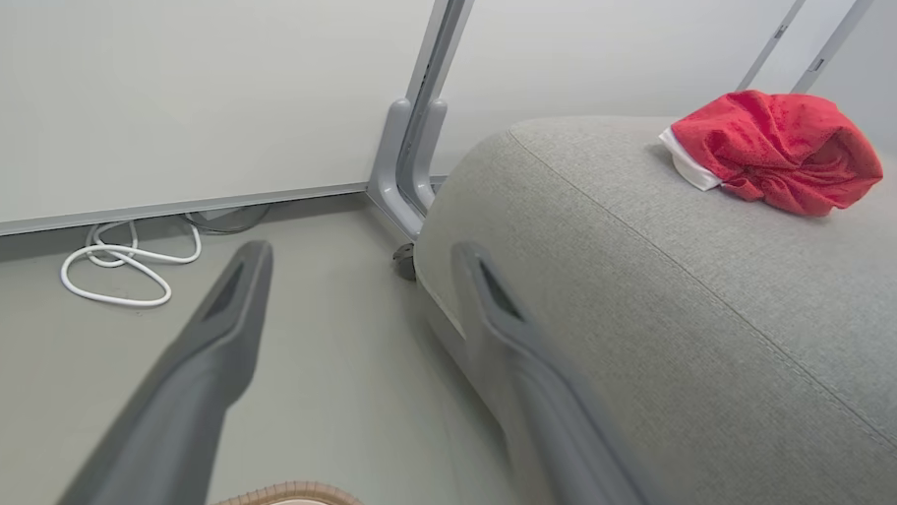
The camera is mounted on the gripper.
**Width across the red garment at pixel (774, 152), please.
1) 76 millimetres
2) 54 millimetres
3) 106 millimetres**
3

